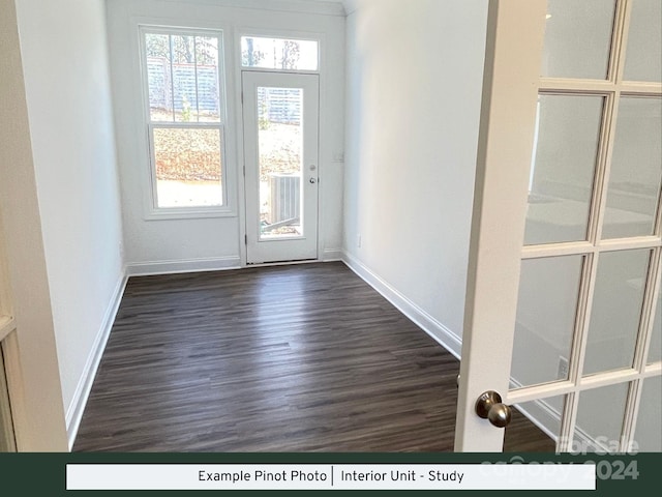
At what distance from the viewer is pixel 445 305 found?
3.32 m

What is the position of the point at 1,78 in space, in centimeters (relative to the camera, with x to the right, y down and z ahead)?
(-58, -30, 84)

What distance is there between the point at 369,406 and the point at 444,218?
1.38 m

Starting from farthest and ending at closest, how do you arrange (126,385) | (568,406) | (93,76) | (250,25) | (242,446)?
(250,25)
(93,76)
(126,385)
(242,446)
(568,406)

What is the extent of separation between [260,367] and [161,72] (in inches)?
119

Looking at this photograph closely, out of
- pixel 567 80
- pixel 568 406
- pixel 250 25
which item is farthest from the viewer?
pixel 250 25

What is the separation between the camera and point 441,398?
105 inches

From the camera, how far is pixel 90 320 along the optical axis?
2.89 m

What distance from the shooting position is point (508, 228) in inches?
36.0

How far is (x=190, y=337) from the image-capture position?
11.1 ft

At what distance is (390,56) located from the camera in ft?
12.7

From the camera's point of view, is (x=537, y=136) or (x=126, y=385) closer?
(x=537, y=136)

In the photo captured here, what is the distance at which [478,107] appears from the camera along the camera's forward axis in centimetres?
281

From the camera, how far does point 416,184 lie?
3600mm

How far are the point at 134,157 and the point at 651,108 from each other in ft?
14.2

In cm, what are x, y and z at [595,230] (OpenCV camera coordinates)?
(56, -4, 100)

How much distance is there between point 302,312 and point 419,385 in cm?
135

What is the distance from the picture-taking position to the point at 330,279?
474 cm

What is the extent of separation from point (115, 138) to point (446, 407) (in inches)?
144

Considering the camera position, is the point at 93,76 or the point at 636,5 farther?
the point at 93,76

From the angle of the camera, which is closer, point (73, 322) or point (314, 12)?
point (73, 322)

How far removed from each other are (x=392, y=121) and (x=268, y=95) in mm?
1485

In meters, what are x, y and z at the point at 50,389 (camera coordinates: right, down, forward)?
(-0.60, 0.30, 1.01)
